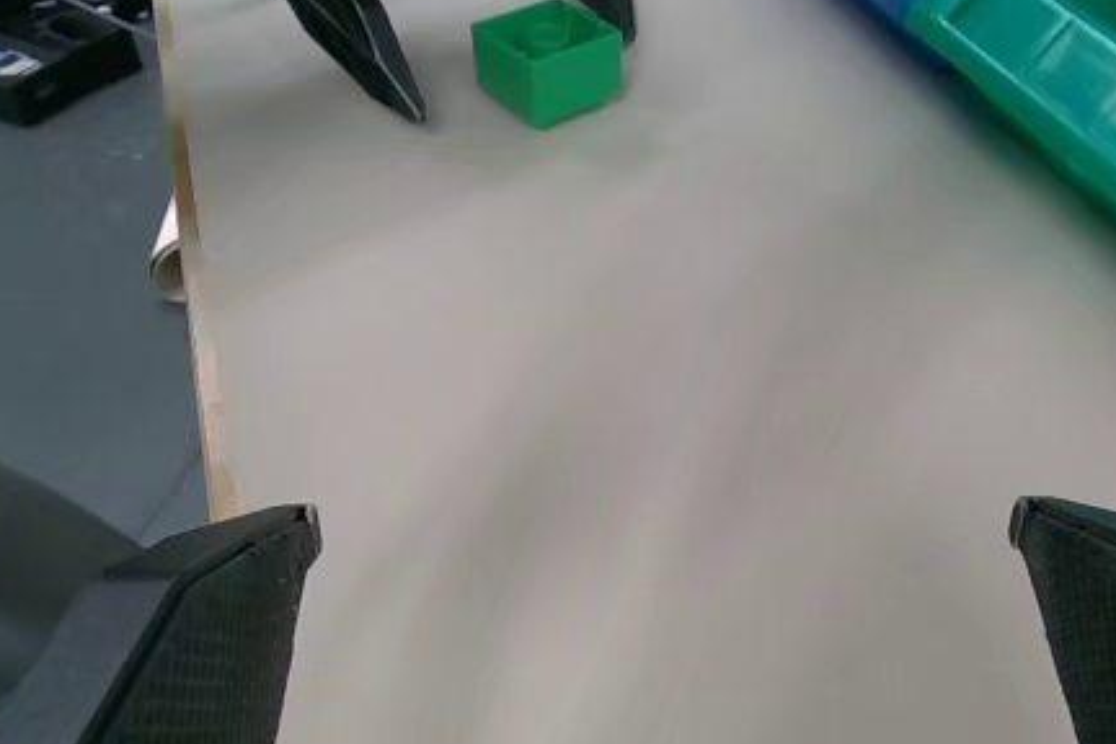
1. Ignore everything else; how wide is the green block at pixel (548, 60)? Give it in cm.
4.1 centimetres.
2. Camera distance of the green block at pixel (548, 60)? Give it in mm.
270 millimetres.
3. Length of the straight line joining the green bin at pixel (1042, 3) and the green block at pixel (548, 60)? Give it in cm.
12.4 centimetres.
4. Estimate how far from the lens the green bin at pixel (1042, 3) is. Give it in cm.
24.7 centimetres.
